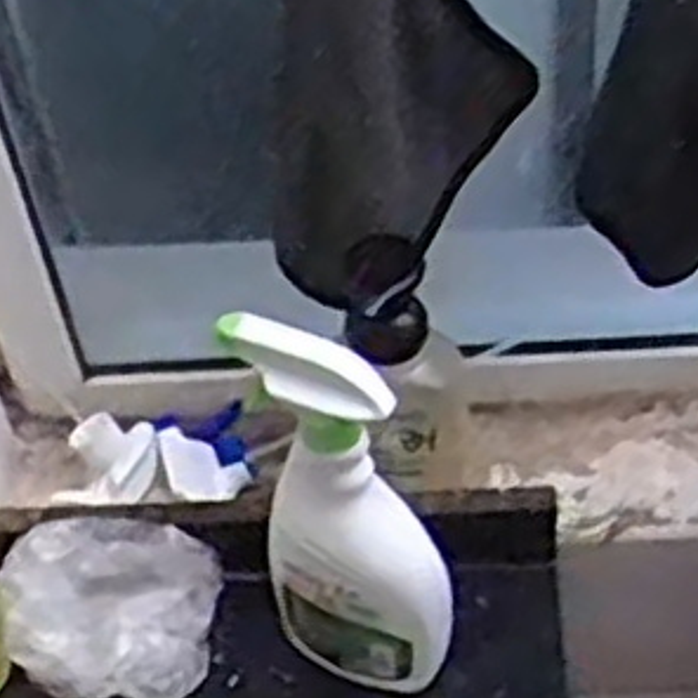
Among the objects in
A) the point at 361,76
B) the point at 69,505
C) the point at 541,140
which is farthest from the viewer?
the point at 541,140

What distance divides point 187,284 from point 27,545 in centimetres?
25.1

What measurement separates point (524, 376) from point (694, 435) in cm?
11.5

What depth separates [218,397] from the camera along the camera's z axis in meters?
0.95

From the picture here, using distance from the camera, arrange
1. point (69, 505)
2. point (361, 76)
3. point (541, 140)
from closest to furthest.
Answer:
point (361, 76) < point (69, 505) < point (541, 140)

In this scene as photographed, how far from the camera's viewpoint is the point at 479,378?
0.94 m

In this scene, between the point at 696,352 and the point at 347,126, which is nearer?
the point at 347,126

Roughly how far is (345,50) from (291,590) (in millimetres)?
290

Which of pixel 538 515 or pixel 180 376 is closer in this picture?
pixel 538 515

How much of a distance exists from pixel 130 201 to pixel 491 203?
24.7 cm

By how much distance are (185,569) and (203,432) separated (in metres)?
0.13

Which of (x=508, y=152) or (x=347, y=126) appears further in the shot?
(x=508, y=152)

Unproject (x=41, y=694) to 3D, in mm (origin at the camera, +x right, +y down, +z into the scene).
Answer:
(-178, 200, 835)

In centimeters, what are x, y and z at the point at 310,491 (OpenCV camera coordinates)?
(-1.9, 7.1, 72.5)

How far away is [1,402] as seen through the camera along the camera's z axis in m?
0.96

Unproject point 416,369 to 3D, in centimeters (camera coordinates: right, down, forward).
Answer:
(3.8, 1.1, 82.2)

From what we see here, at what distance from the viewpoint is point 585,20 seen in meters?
1.35

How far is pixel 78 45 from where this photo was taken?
86.2 centimetres

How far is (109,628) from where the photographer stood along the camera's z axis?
0.84m

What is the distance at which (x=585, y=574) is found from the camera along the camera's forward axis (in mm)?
882

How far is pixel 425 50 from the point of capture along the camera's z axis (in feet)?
2.48

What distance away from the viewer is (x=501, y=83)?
756 millimetres

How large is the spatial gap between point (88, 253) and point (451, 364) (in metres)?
0.30
